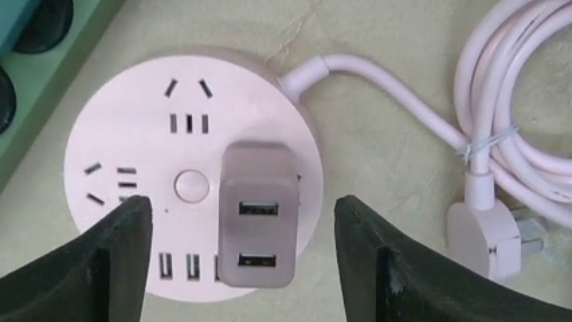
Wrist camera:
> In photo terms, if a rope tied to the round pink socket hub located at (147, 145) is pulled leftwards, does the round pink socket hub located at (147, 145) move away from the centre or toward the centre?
away from the centre
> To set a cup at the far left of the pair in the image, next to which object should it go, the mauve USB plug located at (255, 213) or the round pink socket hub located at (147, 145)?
the round pink socket hub
